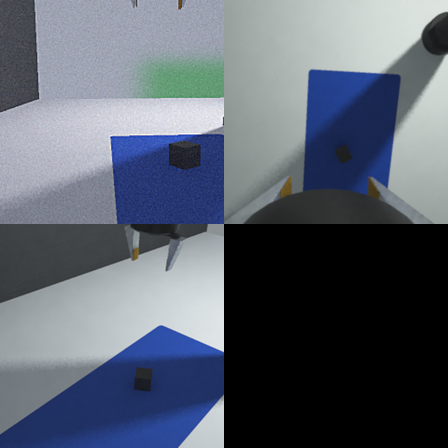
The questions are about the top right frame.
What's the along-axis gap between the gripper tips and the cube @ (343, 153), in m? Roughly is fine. 0.20 meters
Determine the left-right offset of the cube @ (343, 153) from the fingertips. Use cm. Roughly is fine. 3 centimeters to the right
